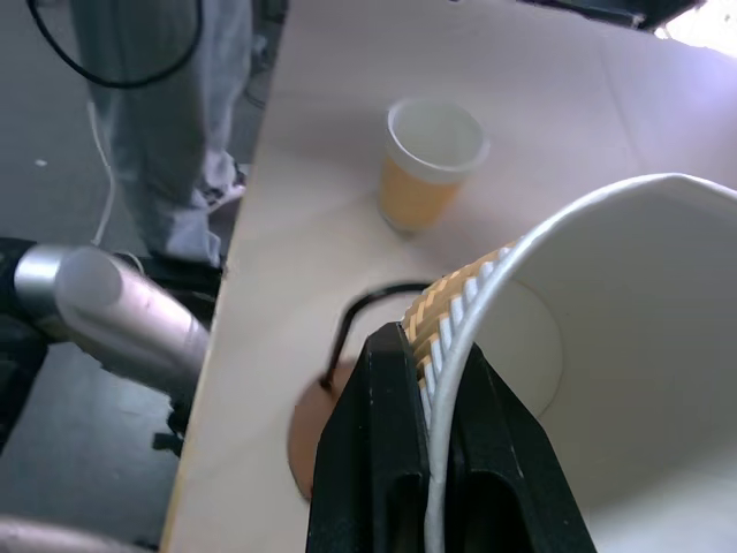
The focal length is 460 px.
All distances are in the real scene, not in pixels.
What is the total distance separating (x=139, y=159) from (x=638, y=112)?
726 mm

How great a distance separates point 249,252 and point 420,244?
138 millimetres

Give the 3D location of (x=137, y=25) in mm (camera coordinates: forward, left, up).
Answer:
(544, 274, 306)

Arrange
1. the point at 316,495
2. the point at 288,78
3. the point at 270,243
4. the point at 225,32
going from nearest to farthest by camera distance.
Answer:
1. the point at 316,495
2. the point at 270,243
3. the point at 288,78
4. the point at 225,32

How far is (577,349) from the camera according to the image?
5.16 inches

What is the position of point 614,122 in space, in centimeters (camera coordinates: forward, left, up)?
(52.3, -29.1, 18.1)

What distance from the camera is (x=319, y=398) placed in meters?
0.287

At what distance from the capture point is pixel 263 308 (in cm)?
31.9

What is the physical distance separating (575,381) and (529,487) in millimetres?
87

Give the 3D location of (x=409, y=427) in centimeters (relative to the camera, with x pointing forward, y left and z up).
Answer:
(6.1, -0.6, -2.0)

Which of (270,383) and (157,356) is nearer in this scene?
(270,383)

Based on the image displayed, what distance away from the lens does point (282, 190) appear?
0.375 meters

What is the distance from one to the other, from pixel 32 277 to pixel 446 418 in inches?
16.87

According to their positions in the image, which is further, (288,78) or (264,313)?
(288,78)

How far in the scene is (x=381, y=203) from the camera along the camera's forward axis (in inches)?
14.67

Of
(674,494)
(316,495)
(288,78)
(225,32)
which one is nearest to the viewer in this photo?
(316,495)

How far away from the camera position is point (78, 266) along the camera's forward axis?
39.8cm

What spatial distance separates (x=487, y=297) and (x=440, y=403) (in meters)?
0.017

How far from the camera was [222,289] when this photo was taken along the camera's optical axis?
0.321 meters

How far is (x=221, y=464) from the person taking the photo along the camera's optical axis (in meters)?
0.264

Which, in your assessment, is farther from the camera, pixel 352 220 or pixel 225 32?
pixel 225 32

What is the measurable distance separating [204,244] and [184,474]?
953 mm

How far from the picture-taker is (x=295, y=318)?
321 mm
